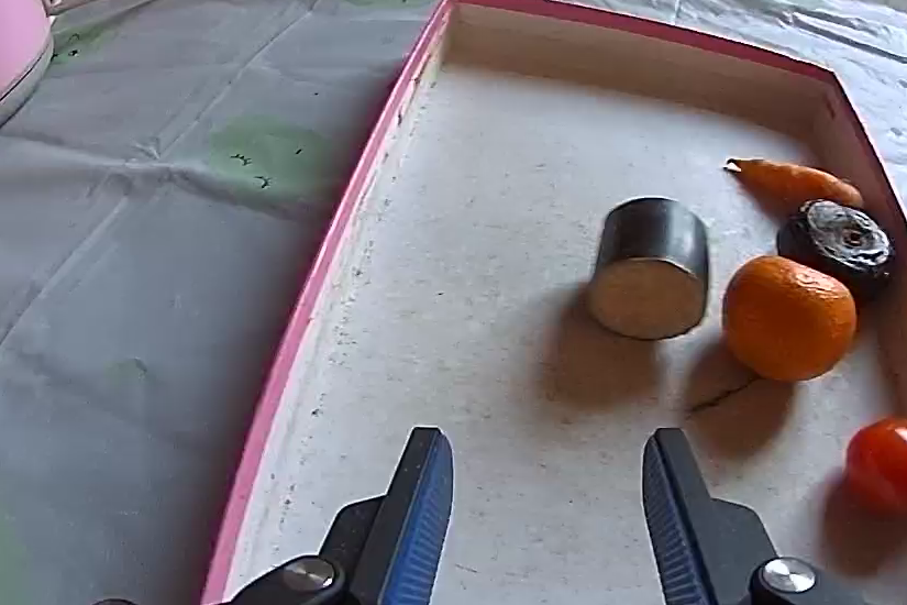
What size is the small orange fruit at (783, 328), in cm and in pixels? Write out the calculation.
Real span ≈ 3.4 cm
Opposite edges: (766, 377), (806, 266)
Span in the image = √((806 − 766)² + (377 − 266)²) = 118 px
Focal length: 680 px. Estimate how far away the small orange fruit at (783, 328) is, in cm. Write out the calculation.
Depth = focal length × real span ÷ span in the image = 680 × 3.4 ÷ 118 = 19.6 cm
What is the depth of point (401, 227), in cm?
21.9
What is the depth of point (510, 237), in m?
0.23
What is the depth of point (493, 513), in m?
0.16
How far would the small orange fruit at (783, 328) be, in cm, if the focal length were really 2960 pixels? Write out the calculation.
Depth = focal length × real span ÷ span in the image = 2960 × 3.4 ÷ 118 = 85.3 cm
